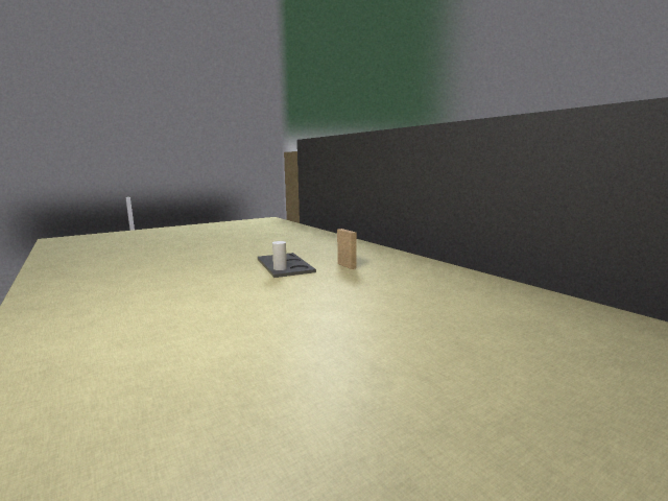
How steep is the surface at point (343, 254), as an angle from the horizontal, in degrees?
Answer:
90
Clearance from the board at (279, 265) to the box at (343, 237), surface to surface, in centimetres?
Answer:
7.9
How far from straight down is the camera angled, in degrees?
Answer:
77
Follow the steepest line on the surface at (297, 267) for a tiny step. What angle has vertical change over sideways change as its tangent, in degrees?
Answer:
1
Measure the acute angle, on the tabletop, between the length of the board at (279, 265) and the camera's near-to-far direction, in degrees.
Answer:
23
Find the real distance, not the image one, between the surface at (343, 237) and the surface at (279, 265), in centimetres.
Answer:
17.9
